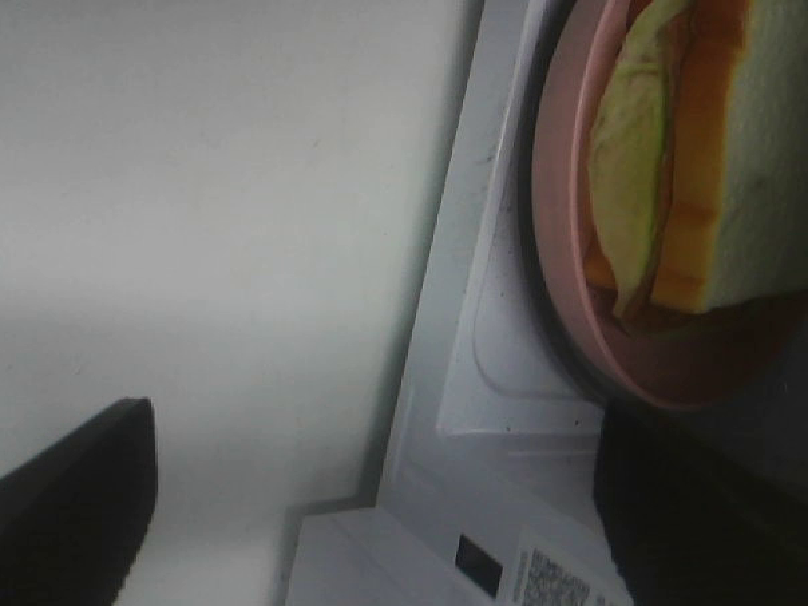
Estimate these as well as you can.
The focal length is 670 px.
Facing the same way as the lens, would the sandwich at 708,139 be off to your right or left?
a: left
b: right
b
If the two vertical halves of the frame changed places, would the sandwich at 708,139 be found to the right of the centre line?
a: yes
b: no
b
